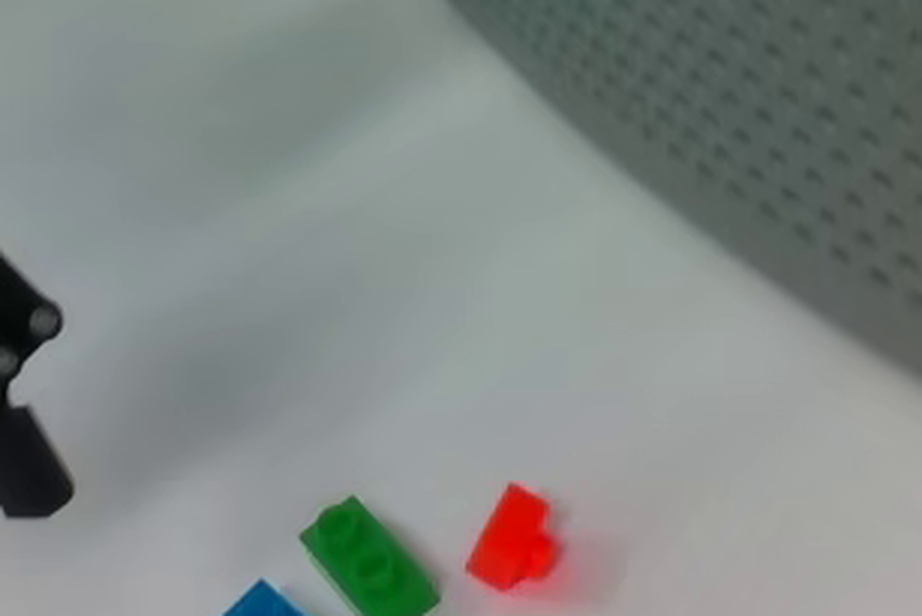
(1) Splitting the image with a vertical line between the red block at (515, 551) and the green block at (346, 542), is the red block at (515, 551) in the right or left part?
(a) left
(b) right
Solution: b
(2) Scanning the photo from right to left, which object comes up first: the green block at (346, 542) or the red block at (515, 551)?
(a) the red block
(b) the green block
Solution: a
